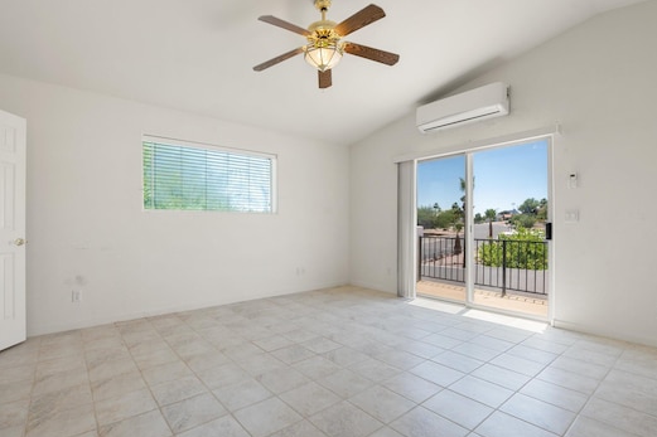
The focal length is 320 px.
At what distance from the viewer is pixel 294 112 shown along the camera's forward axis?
14.8 ft

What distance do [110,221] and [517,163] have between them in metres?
4.89

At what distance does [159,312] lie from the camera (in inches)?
148

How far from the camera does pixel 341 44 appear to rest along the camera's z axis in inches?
101

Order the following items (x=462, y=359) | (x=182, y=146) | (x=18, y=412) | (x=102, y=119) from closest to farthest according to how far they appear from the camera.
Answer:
(x=18, y=412) < (x=462, y=359) < (x=102, y=119) < (x=182, y=146)

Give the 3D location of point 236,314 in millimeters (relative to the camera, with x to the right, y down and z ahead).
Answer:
(-1167, 1201, 3912)

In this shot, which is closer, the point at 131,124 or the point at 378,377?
the point at 378,377

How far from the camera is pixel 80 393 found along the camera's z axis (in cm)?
202

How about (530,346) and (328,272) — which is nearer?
(530,346)

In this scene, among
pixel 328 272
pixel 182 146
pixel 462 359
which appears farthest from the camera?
pixel 328 272

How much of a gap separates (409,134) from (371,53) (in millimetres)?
2587

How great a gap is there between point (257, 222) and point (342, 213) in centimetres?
179

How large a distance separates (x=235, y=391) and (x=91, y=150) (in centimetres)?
300

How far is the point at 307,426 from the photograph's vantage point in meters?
1.79

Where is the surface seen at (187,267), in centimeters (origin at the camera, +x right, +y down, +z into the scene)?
(-185, 64, 402)

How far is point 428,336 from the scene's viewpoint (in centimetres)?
333

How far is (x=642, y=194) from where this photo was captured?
331cm

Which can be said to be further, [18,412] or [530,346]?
[530,346]

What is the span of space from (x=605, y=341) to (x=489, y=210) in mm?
1802

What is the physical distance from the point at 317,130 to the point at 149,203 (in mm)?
2728

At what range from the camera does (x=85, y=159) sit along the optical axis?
3.29 meters

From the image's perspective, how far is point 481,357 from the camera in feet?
9.41

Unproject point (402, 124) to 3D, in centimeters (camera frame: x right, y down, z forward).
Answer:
(112, -146, 515)
